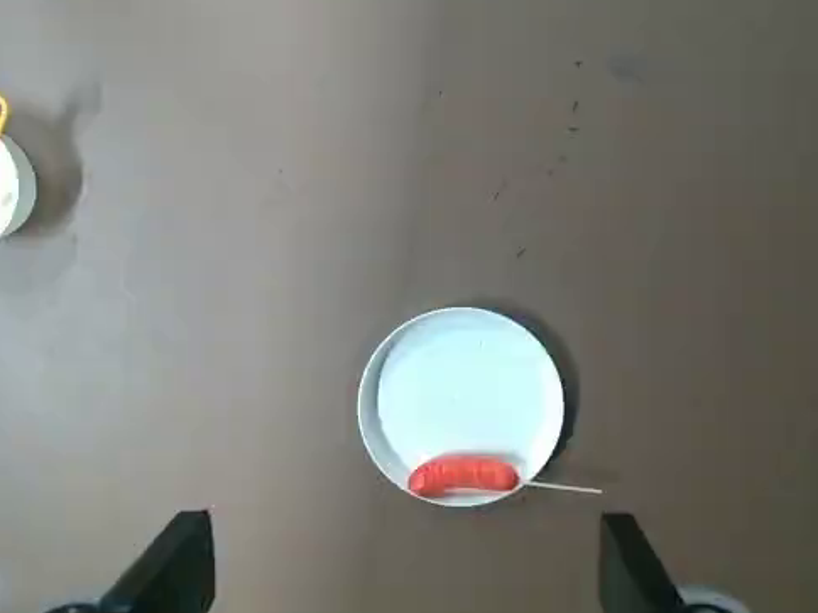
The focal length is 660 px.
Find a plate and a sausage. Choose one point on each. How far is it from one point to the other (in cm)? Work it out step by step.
Plate: pixel (462, 380), depth ≈ 59.5 cm
Sausage: pixel (462, 471), depth ≈ 58.2 cm
Gap in the image plane ≈ 8.0 cm
Depth gap = 59.5 - 58.2 = 1.3 cm
Straight-line distance = √(gap in the image plane² + depth gap²) = √(8.0² + 1.3²) = 8.1 cm
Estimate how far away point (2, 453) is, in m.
0.61
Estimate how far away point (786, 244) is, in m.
0.58
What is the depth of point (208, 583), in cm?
13.9
